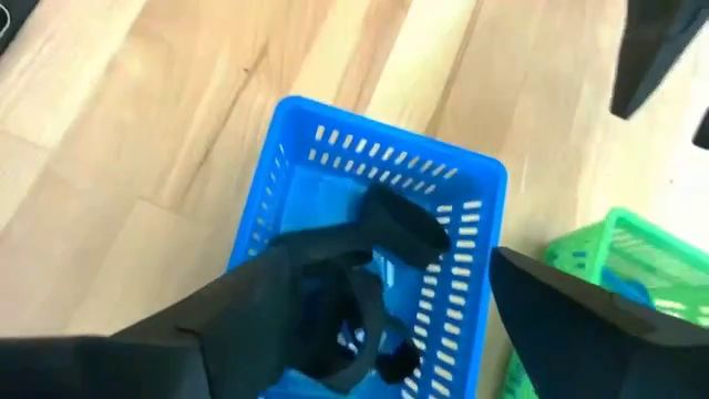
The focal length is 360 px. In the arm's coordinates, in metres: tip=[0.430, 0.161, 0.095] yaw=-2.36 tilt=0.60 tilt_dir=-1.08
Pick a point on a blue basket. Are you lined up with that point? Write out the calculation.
Blue basket: at (330, 151)
Spot straight below the gripper: (345, 266)
Offset right in the image: about -0.009 m
Offset up in the image: about 0.059 m
Image right, in the arm's axes = (cos(yaw), sin(yaw)) = (cos(-2.36), sin(-2.36)) = (-0.710, -0.704)
Image up, in the arm's axes = (-sin(yaw), cos(yaw)) = (0.704, -0.710)
Move = offset right * image right + offset up * image up = -0.009 * (-0.710, -0.704) + 0.059 * (0.704, -0.710) = (0.048, -0.036) m
Goal = tip + move = (0.430, 0.161) + (0.048, -0.036) = (0.478, 0.125) m
Length of the move = sqrt(0.048^2 + (-0.036)^2) = 0.060 m
Lined up (within 0.02 m)? 0.060 >= 0.02, so no
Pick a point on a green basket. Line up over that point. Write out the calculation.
Green basket: at (624, 244)
Spot straight below the gripper: (345, 266)
Offset right in the image: about 0.163 m
Offset up in the image: about 0.013 m
Image right, in the arm's axes = (cos(yaw), sin(yaw)) = (cos(-2.36), sin(-2.36)) = (-0.710, -0.704)
Image up, in the arm's axes = (-sin(yaw), cos(yaw)) = (0.704, -0.710)
Move = offset right * image right + offset up * image up = 0.163 * (-0.710, -0.704) + 0.013 * (0.704, -0.710) = (-0.107, -0.124) m
Goal = tip + move = (0.430, 0.161) + (-0.107, -0.124) = (0.323, 0.037) m
Length of the move = sqrt((-0.107)^2 + (-0.124)^2) = 0.164 m
Already lined up (within 0.02 m)? 0.164 >= 0.02, so no
